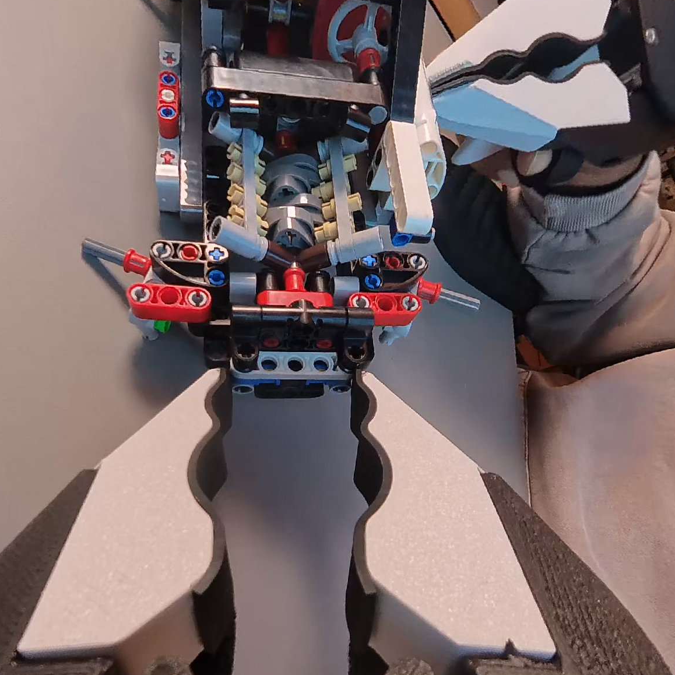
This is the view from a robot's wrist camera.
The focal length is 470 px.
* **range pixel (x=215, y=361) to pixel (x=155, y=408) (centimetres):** 2.8
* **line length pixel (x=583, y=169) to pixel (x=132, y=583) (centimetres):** 32.2
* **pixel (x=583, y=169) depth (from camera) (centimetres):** 30.7
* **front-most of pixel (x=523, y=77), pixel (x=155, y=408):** pixel (x=155, y=408)
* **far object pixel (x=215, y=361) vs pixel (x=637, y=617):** pixel (x=637, y=617)
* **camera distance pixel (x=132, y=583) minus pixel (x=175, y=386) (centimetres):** -9.0
